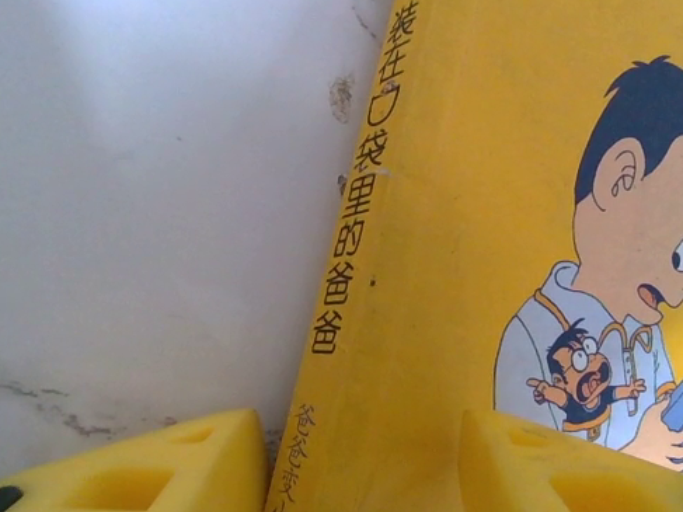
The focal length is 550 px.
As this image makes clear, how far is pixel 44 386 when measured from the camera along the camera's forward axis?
0.078 m

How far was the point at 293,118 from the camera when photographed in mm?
91

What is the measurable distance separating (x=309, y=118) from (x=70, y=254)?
1.68 inches

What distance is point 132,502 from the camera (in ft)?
0.238

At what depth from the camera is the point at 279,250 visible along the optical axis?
0.301 ft

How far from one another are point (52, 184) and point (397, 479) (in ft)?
0.227

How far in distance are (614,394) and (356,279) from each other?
0.206 feet

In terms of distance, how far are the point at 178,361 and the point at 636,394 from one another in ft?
0.298

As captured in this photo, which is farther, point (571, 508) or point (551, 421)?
point (551, 421)

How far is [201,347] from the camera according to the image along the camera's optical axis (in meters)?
0.087

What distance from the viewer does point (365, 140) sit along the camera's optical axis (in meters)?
0.090

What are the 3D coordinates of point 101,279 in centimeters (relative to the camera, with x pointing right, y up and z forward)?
(-3.5, -0.3, 8.1)

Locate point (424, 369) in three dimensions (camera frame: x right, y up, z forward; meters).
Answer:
(0.014, -0.019, 0.090)

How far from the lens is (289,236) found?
9.2 centimetres

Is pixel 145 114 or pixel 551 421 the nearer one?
pixel 145 114

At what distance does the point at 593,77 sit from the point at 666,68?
2.1cm

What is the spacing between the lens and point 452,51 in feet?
0.294

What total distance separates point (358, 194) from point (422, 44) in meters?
0.026

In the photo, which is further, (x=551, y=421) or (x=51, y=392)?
(x=551, y=421)

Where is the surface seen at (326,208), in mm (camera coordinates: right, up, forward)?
(-3, 8, 95)

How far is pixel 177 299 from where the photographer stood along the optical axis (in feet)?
0.279
